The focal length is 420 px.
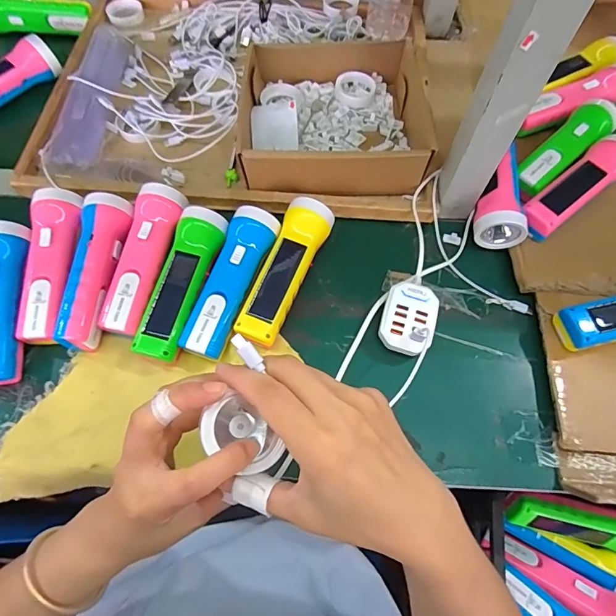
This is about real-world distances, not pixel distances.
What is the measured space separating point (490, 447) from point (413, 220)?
25.4 centimetres

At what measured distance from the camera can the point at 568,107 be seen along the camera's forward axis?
535mm

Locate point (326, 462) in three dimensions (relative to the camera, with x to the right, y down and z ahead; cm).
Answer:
(0.9, 7.8, 21.1)

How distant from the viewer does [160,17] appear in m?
0.647

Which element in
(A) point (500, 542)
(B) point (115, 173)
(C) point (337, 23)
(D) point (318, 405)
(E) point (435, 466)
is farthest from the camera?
(C) point (337, 23)

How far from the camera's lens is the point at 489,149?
41.1 centimetres

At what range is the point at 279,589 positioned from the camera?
0.391 metres

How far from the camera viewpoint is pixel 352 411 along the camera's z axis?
22.6 cm

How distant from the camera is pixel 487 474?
0.386 meters

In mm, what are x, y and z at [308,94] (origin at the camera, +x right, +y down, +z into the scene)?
(1, -286, 563)

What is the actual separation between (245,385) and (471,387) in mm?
279

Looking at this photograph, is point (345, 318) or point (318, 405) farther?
point (345, 318)

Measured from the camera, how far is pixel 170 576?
0.398m

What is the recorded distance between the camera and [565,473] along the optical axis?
385 millimetres

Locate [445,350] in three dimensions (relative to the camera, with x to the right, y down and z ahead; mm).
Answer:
(144, 44, 440)

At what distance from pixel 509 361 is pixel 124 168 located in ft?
1.618

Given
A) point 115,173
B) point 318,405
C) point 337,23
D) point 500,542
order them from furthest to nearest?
point 337,23, point 115,173, point 500,542, point 318,405

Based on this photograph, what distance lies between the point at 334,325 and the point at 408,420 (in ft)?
0.395

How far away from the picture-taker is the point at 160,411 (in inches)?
8.88

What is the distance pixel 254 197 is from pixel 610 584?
582 mm

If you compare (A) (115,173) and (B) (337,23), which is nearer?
(A) (115,173)

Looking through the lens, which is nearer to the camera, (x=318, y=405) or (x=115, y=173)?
(x=318, y=405)

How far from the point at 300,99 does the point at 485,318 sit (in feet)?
1.192
